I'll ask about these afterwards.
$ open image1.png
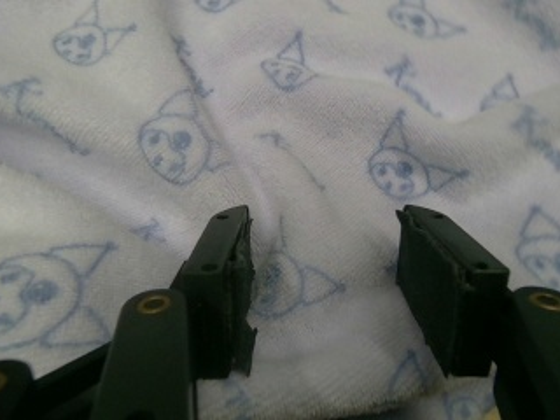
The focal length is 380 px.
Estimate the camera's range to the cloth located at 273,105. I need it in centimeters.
Estimated at 14.3 cm.
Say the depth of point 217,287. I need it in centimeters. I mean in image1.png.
Around 7.3 cm.
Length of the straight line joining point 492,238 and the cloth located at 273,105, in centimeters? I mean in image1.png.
Close to 8.8 cm.
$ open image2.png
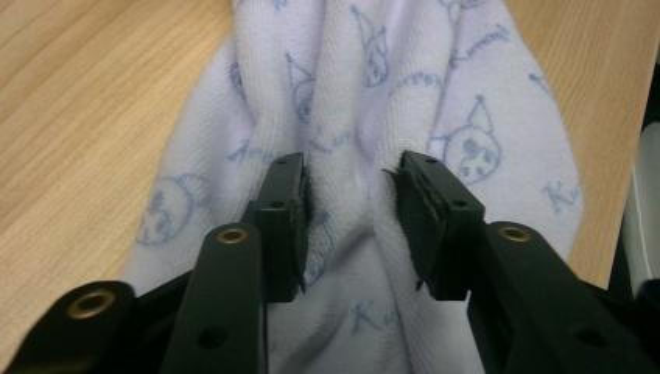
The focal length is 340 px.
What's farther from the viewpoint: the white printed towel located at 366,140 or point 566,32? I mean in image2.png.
I'd go with point 566,32.
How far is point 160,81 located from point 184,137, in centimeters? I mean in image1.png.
I get 2.8 cm.
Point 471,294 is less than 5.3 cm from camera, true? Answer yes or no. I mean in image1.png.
no
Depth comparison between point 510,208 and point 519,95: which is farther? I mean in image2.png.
Point 519,95, it's more distant.
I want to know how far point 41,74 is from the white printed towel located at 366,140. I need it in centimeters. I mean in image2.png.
That's roughly 11.8 cm.
